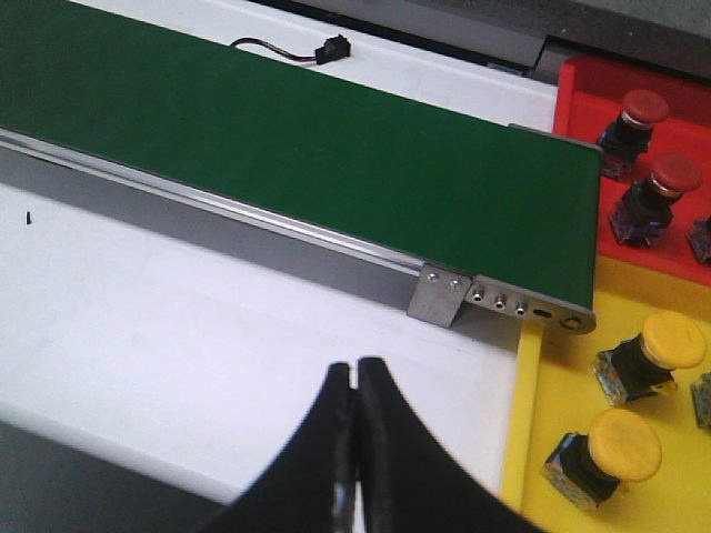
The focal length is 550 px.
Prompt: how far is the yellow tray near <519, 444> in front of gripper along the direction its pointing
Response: Along the tool axis, the yellow tray near <519, 444> sits beyond the tool tip by 178 millimetres.

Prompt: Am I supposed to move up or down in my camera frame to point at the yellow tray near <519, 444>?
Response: In the wrist camera image, pointing straight at the yellow tray near <519, 444> requires the gripper to move down.

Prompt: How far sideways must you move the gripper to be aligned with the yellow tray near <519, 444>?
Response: The lateral move that lines the hand up with the yellow tray near <519, 444> is 98 millimetres to the right.

